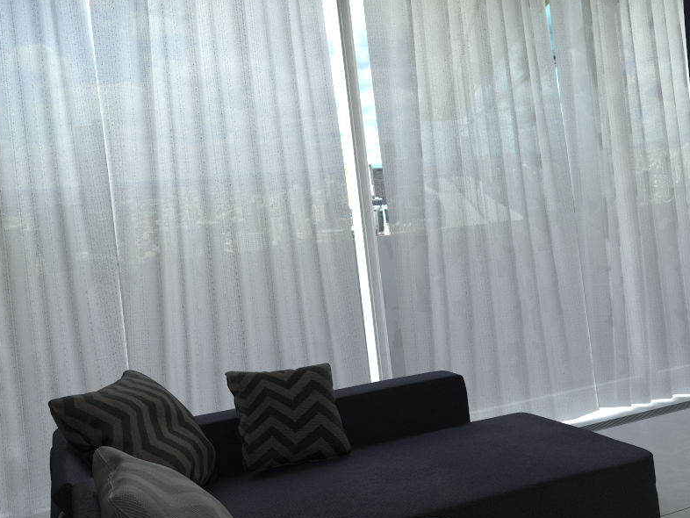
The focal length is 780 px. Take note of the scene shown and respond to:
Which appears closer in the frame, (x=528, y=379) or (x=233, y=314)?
(x=233, y=314)

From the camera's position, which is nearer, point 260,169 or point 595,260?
point 260,169

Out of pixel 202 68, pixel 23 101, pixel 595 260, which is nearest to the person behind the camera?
pixel 23 101

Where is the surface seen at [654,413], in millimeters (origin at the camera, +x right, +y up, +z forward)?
(1659, -830, 4156)

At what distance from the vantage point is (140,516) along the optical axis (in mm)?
1477

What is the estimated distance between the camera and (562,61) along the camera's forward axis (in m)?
4.21

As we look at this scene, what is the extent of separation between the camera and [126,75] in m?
3.49

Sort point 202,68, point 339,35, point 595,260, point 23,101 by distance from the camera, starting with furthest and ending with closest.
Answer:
1. point 595,260
2. point 339,35
3. point 202,68
4. point 23,101

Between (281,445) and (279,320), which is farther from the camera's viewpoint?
(279,320)

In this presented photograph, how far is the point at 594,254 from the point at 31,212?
2.89 meters

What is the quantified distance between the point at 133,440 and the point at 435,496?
36.8 inches

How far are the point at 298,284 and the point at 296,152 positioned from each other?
0.63m

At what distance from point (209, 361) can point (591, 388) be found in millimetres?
2085

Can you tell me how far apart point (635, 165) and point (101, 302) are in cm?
294

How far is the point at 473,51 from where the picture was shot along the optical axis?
405cm

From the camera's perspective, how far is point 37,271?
3321mm

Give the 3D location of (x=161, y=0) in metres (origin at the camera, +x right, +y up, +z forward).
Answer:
(-0.83, 1.18, 3.50)

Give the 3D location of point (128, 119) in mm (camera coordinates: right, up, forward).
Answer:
(-972, 626, 3489)

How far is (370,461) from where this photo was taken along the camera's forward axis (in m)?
2.76

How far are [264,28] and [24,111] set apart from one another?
1144 mm

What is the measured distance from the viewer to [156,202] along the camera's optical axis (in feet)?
11.3

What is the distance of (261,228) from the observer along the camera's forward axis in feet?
11.9

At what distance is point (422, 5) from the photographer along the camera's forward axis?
3959mm
